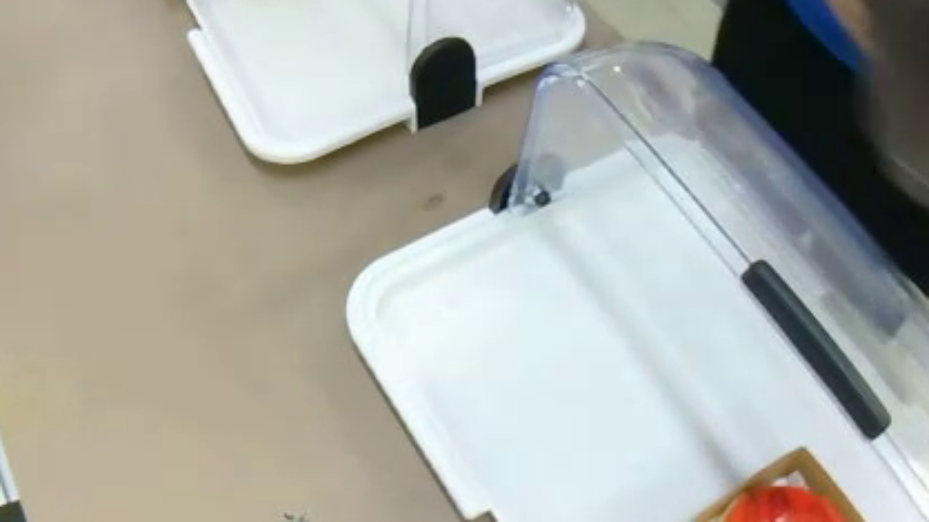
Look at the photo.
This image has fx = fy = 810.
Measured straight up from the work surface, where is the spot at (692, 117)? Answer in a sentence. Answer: It's 183mm up.
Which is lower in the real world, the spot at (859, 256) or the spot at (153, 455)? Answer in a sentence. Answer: The spot at (153, 455) is lower.
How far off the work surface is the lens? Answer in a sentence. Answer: It's 482mm up.
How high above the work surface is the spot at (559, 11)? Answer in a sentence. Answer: It's 39mm up.
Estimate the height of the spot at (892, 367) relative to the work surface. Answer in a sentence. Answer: It's 193mm up.
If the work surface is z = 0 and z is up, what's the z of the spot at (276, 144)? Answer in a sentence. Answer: Its height is 25mm.
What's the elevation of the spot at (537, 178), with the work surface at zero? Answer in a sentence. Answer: It's 65mm up.
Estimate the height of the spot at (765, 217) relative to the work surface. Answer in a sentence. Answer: It's 189mm up.
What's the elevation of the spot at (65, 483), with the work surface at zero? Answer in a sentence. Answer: Its height is 0mm.
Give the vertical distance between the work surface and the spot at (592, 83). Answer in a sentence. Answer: It's 185mm up.
